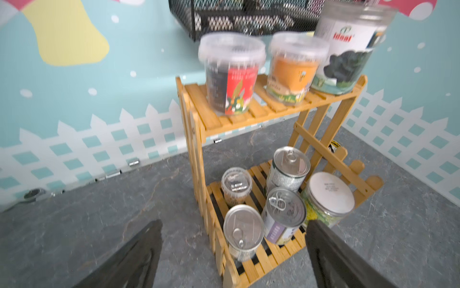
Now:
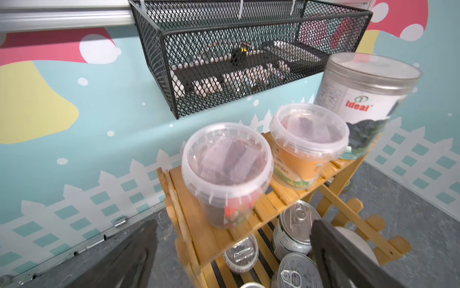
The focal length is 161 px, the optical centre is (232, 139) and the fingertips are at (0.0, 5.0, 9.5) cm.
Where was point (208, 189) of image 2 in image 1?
[218, 55]
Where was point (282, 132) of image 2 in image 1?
[276, 45]
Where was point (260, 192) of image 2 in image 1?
[254, 71]
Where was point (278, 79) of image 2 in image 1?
[282, 28]
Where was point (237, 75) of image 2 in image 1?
[246, 19]
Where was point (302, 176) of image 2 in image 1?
[290, 88]
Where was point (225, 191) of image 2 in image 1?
[230, 55]
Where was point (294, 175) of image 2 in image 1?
[284, 89]
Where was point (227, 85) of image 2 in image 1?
[237, 25]
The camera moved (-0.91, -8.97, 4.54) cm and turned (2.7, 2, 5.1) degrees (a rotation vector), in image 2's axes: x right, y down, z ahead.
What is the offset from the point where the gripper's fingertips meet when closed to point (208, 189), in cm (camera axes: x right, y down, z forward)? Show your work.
In image 1: (218, 55)
Lens distortion: small, but non-square pixels can throw off triangulation
Estimated depth ≈ 10.0 cm
Right of the camera ≈ -1.5 cm
Down from the camera ≈ 2.9 cm
Offset = (right, down, depth) − fingertips = (-1.5, 2.9, 10.0) − (0.0, 5.0, 9.5) = (-1.5, -2.1, 0.5) cm
Would the fingertips close on that exact spot? maybe
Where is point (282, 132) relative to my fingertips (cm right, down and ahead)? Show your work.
In image 1: (276, 45)
Lens distortion: small, but non-square pixels can throw off triangulation
Estimated depth ≈ 14.2 cm
Right of the camera = (x − centre x) × depth / focal length = (282 − 232) × 14.2 / 161 = 4.4 cm
Down from the camera = (y − centre y) × depth / focal length = (132 − 139) × 14.2 / 161 = -0.6 cm
Offset = (right, down, depth) − fingertips = (4.4, -0.6, 14.2) − (0.0, 5.0, 9.5) = (4.4, -5.6, 4.7) cm
Would the fingertips close on that exact spot? no
